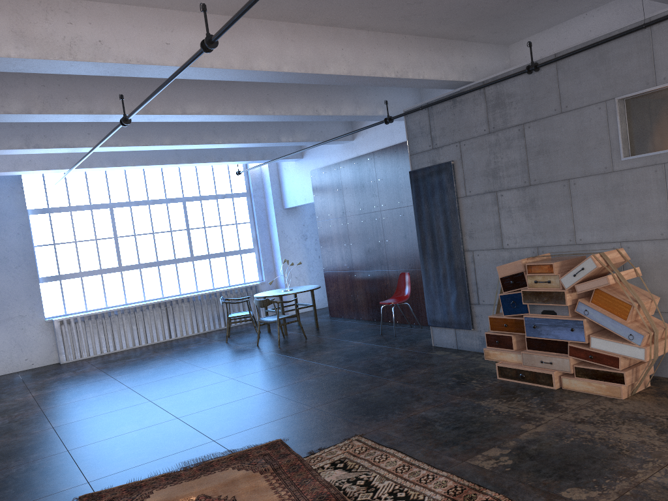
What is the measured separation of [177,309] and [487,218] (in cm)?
767

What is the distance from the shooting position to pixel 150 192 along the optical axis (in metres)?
12.4

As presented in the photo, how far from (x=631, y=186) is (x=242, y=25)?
13.3ft

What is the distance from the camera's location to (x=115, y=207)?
11.9 meters

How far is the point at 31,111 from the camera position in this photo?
614cm

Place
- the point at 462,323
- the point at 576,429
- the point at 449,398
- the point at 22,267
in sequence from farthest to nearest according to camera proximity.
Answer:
the point at 22,267
the point at 462,323
the point at 449,398
the point at 576,429

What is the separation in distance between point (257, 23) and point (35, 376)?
305 inches

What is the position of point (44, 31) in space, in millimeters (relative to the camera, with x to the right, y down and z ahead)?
(-2501, -1843, 4600)

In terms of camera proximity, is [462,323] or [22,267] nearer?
[462,323]

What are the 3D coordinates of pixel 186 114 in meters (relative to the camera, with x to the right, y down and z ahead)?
(-2.11, -1.82, 7.08)

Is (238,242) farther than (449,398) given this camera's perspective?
Yes

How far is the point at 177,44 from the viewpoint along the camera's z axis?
5200 mm

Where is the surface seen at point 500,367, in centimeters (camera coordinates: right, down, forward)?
(152, 112, 619)

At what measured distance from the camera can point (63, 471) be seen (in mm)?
5163

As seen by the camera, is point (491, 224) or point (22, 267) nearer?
point (491, 224)

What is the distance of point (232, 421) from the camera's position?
19.7 ft

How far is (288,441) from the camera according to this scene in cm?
516

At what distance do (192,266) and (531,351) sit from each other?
29.0 ft

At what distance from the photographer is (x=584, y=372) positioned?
5414 millimetres

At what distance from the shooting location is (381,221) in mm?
10527

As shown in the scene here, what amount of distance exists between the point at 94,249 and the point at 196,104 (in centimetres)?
587

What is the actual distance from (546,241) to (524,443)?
2703 millimetres

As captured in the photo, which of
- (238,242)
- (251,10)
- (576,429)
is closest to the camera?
(576,429)
